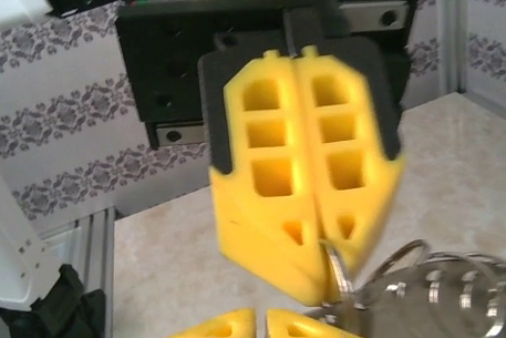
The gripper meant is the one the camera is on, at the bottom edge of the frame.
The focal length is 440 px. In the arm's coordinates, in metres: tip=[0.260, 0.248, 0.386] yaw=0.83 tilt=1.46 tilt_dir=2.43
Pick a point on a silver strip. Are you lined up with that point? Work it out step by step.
Silver strip: at (385, 16)
Going straight down, the gripper lands: below the picture
Offset right in the picture ≈ 0.053 m
Offset up in the picture ≈ 0.099 m
Picture right, in the arm's axes = (cos(yaw), sin(yaw)) = (cos(0.83), sin(0.83)) = (0.675, 0.738)
Picture up, in the arm's axes = (-sin(yaw), cos(yaw)) = (-0.738, 0.675)
Move = offset right × picture right + offset up × picture up = 0.053 × (0.675, 0.738) + 0.099 × (-0.738, 0.675) = (-0.037, 0.106) m
Goal = tip + move = (0.260, 0.248) + (-0.037, 0.106) = (0.223, 0.354) m
Distance to move = √((-0.037)² + 0.106²) = 0.112 m
Lined up (within 0.02 m)? 0.112 ≥ 0.02, so no
